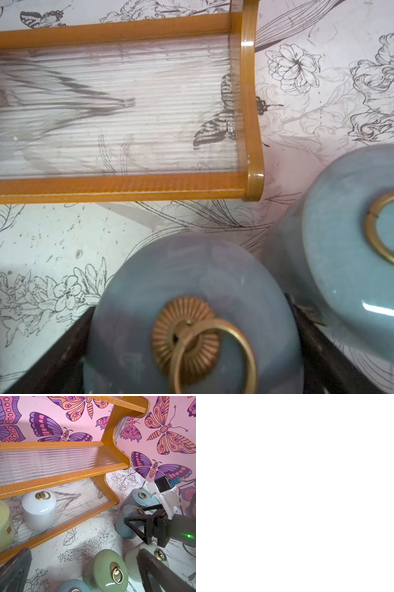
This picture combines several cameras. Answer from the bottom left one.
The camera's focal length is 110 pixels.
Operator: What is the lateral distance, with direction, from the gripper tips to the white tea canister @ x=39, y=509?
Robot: Laterally, the white tea canister @ x=39, y=509 lies away from the gripper tips by 9.9 cm left.
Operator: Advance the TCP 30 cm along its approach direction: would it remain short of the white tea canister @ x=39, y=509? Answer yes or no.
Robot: No.
